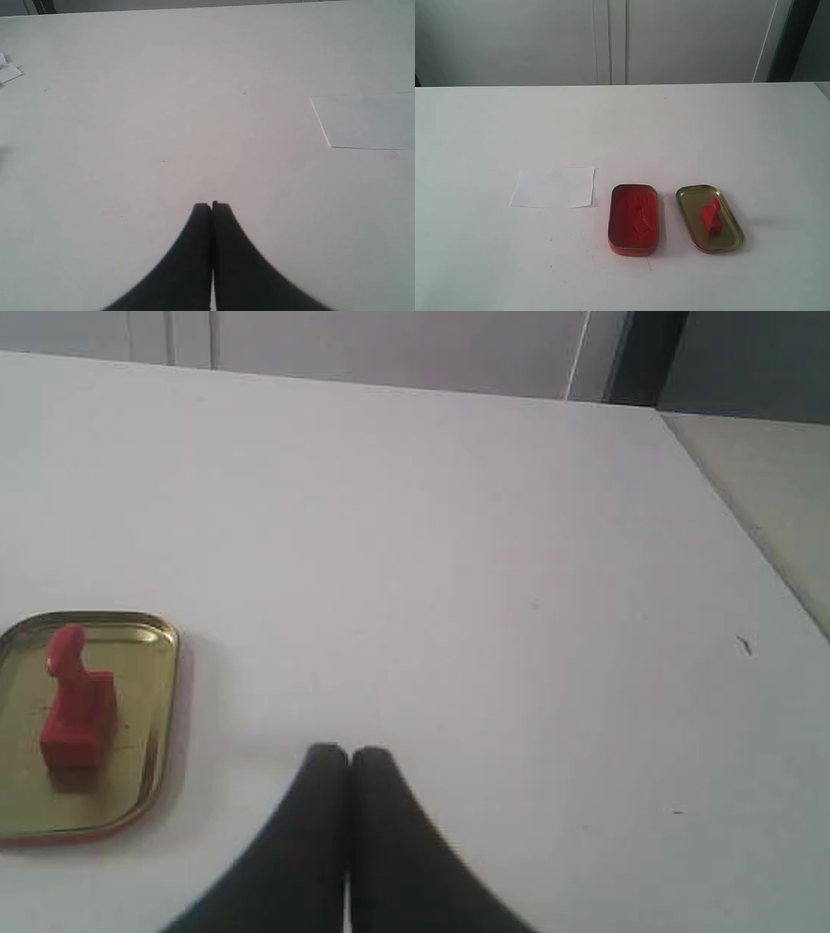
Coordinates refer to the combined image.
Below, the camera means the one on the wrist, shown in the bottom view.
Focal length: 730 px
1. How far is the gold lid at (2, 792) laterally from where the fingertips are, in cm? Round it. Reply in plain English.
In the left-right direction, the gold lid at (2, 792) is displaced from the claw by 14 cm to the left.
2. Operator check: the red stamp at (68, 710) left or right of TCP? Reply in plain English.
The side of the gripper that the red stamp at (68, 710) is on is the left.
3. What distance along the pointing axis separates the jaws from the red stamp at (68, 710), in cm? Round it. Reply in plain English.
Ignoring sideways offset, the red stamp at (68, 710) is ahead of the fingertips along the gripper's axis by 18 cm.
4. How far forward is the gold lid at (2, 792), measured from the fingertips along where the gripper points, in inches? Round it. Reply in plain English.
Looking down the gripper's axis, the fingertips are behind the gold lid at (2, 792) by 6 in.
